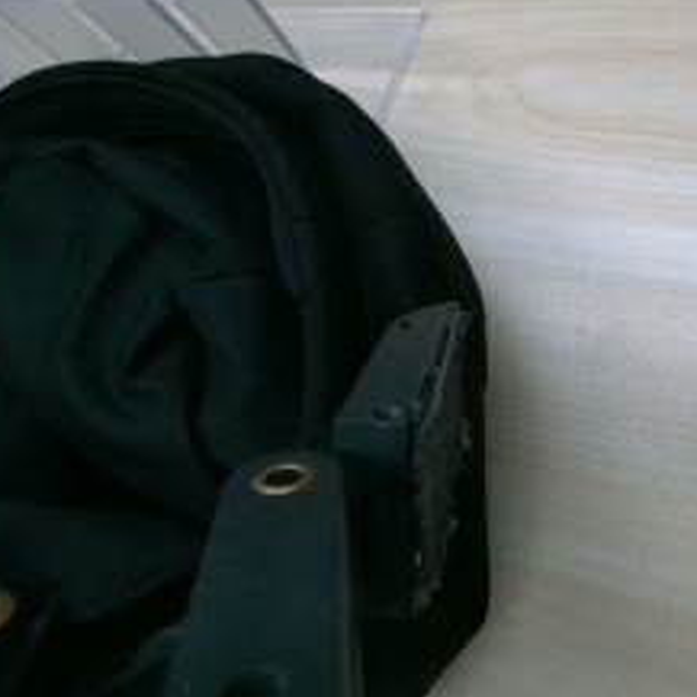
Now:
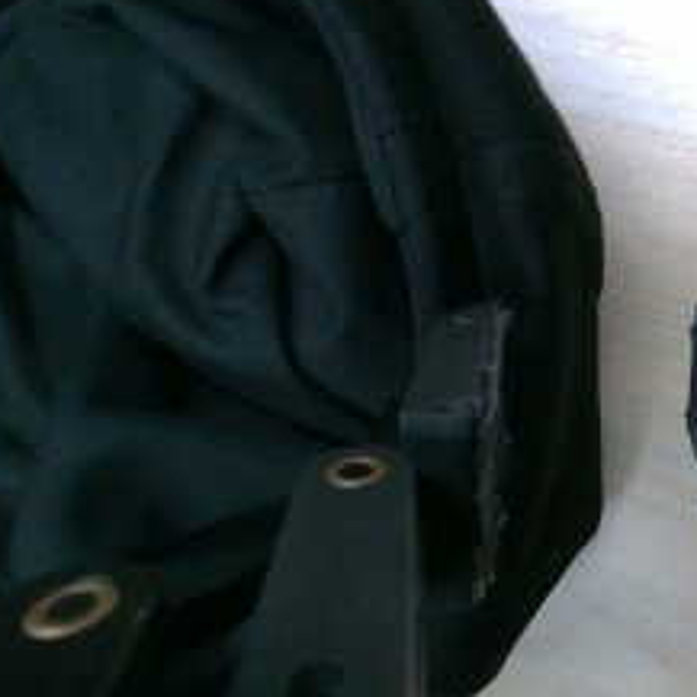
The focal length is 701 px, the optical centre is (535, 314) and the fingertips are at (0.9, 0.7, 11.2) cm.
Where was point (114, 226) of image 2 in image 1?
[49, 328]
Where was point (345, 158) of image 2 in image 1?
[263, 257]
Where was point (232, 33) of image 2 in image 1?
[186, 175]
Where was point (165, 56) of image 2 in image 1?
[125, 186]
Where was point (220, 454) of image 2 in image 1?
[105, 544]
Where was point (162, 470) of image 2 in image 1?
[45, 557]
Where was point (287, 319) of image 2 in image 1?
[195, 402]
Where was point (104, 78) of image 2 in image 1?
[70, 208]
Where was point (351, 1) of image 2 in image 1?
[281, 139]
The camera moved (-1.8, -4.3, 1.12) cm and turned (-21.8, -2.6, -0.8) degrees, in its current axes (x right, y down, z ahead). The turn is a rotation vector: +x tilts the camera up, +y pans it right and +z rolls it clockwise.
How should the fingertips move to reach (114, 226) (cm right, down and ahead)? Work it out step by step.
Same point in image 1: (49, 328)
Lens distortion: small
Corrected for the turn = (49, 328) rotated by (21.8, 2.6, 0.8) degrees = (65, 47)
Shift in y = 47 − 226 = -179 px
Pixels from centre = 47 − 314 = -267 px
Depth = (focal length × move down − pixels from centre × move ahead) / shift = (701 × (-4.3) − (-267) × 1.12) / (-179) = (-3014.3 − (-299.04)) / (-179) = -2715.26 / (-179) = 15.2 cm
Right of the camera = (x − centre x) × depth / focal length = (114 − 535) × 15.2 / 701 = -9.1 cm
Down from the camera = (y − centre y) × depth / focal length = (226 − 314) × 15.2 / 701 = -1.9 cm
Offset = (right, down, depth) − fingertips = (-9.1, -1.9, 15.2) − (0.9, 0.7, 11.2) = (-10.0, -2.6, 4.0) cm
Between the fingers? no
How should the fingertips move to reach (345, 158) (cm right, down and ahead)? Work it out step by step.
Same point in image 1: (263, 257)
Lens distortion: small
Corrected for the turn = (263, 257) rotated by (21.8, 2.6, 0.8) degrees = (274, -35)
Shift in y = -35 − 158 = -193 px
Pixels from centre = -35 − 314 = -349 px
Depth = (focal length × move down − pixels from centre × move ahead) / shift = (701 × (-4.3) − (-349) × 1.12) / (-193) = (-3014.3 − (-390.88)) / (-193) = -2623.42 / (-193) = 13.6 cm
Right of the camera = (x − centre x) × depth / focal length = (345 − 535) × 13.6 / 701 = -3.7 cm
Down from the camera = (y − centre y) × depth / focal length = (158 − 314) × 13.6 / 701 = -3.0 cm
Offset = (right, down, depth) − fingertips = (-3.7, -3.0, 13.6) − (0.9, 0.7, 11.2) = (-4.6, -3.7, 2.4) cm
Between the fingers? no
